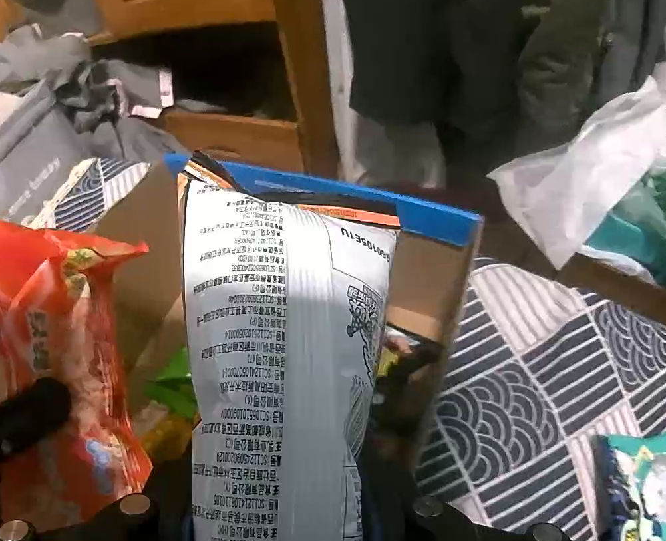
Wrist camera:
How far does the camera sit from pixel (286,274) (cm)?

about 9.8 centimetres

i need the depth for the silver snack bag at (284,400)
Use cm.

about 8.3 centimetres

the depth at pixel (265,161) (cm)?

about 80.2 centimetres

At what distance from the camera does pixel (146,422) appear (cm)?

about 21.5 centimetres

